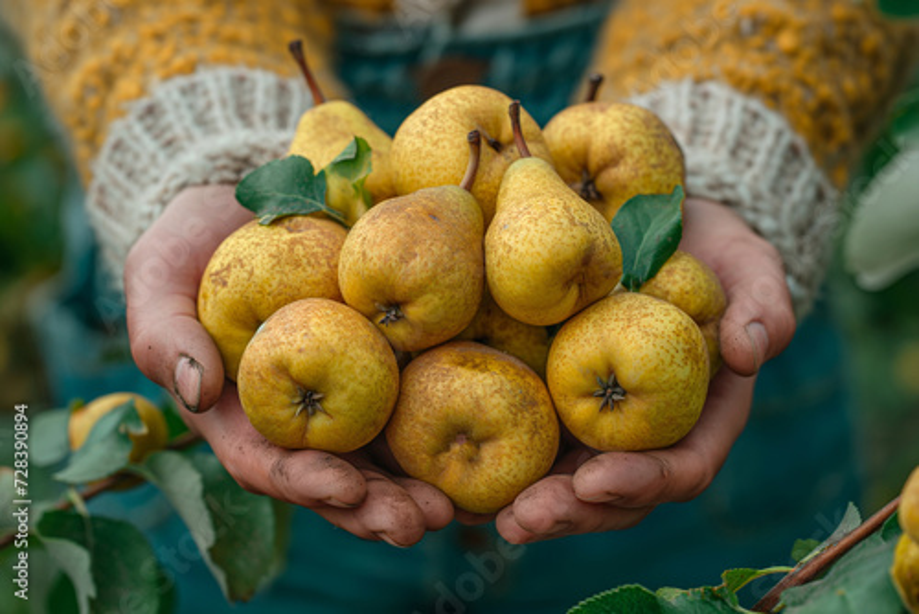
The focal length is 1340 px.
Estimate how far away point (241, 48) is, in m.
0.720
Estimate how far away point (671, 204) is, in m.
0.568
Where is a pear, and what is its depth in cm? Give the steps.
Position in the image: (546, 245)
Edge pixels: (511, 105), (565, 318)
Span in pixels = sqrt((565 - 511)^2 + (318 - 105)^2) = 220 px
True span: about 8.8 cm
Distance from the camera = focal length * true span / span in pixels = 1340 * 8.8 / 220 = 53.6 cm
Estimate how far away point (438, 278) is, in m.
0.533
